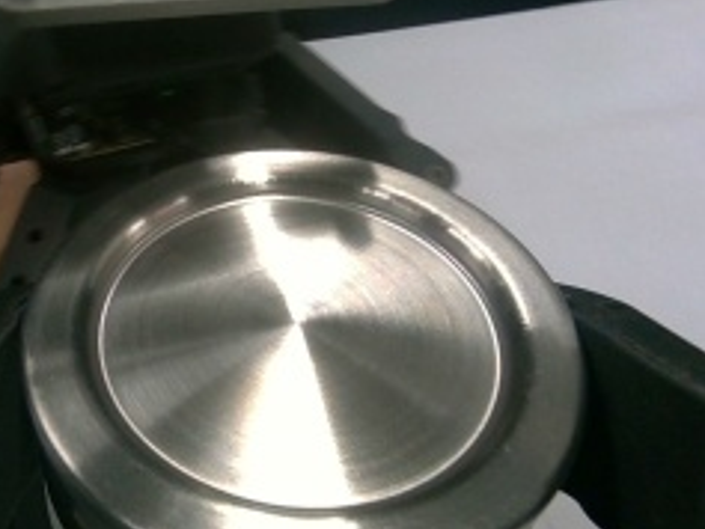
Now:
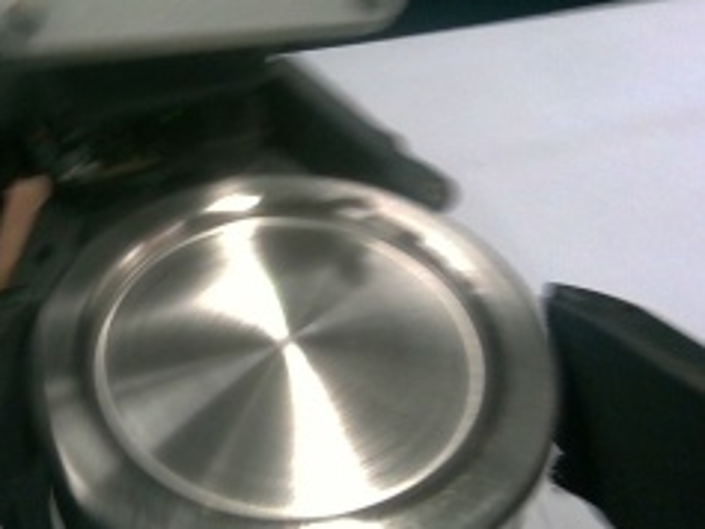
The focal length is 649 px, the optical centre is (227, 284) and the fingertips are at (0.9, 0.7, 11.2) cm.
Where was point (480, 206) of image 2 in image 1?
[476, 194]
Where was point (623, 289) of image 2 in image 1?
[612, 282]
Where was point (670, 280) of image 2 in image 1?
[661, 270]
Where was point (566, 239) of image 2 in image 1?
[559, 228]
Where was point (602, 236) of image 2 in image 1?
[596, 226]
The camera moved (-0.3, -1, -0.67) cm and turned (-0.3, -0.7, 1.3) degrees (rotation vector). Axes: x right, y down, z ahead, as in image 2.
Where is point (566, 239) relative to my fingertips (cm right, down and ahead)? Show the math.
In image 1: (559, 228)
Lens distortion: small
Corrected for the turn = (559, 228) rotated by (0.3, 0.7, -1.3) degrees = (568, 217)
Shift in y = 217 - 239 = -22 px
Pixels from centre = 217 - 284 = -67 px
Depth = (focal length * move down - pixels from centre * move ahead) / shift = (649 * (-1) - (-67) * (-0.67)) / (-22) = (-649 - 44.89) / (-22) = -693.89 / (-22) = 31.5 cm
Right of the camera = (x - centre x) * depth / focal length = (566 - 227) * 31.5 / 649 = 16.5 cm
Down from the camera = (y - centre y) * depth / focal length = (239 - 284) * 31.5 / 649 = -2.2 cm
From the fingertips = (right, down, depth) - fingertips = (16.5, -2.2, 31.5) - (0.9, 0.7, 11.2) = (15.6, -2.9, 20.3) cm
Between the fingers? no
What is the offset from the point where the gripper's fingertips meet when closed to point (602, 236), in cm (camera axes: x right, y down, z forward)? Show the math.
In image 1: (596, 226)
Lens distortion: small
Corrected for the turn = (596, 226) rotated by (0.3, 0.7, -1.3) degrees = (605, 214)
Shift in y = 214 - 236 = -22 px
Pixels from centre = 214 - 284 = -70 px
Depth = (focal length * move down - pixels from centre * move ahead) / shift = (649 * (-1) - (-70) * (-0.67)) / (-22) = (-649 - 46.9) / (-22) = -695.9 / (-22) = 31.6 cm
Right of the camera ~ 18.4 cm
Down from the camera ~ -2.4 cm
From the fingertips = (right, down, depth) - fingertips = (18.4, -2.4, 31.6) - (0.9, 0.7, 11.2) = (17.5, -3.1, 20.4) cm
Between the fingers? no
